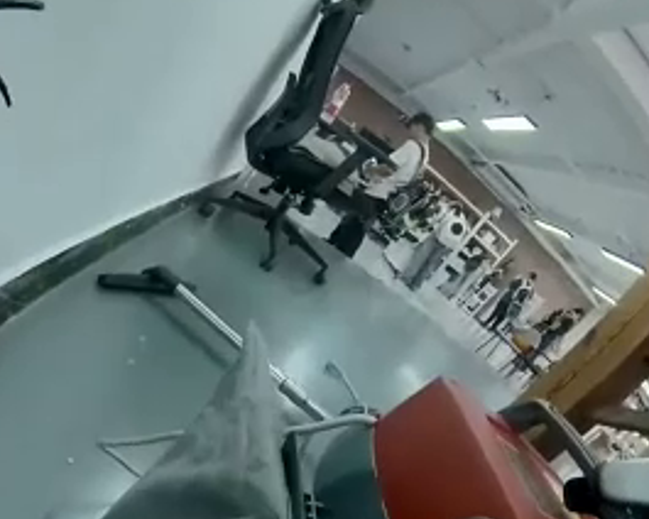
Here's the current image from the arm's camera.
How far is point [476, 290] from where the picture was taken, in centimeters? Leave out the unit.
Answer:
549.4
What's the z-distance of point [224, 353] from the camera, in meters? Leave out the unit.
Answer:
0.812
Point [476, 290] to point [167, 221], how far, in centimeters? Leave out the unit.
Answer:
514.5
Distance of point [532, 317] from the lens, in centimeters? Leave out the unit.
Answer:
529.2
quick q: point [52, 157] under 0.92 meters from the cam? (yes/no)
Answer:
Yes
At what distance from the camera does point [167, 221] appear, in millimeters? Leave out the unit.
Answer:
1250
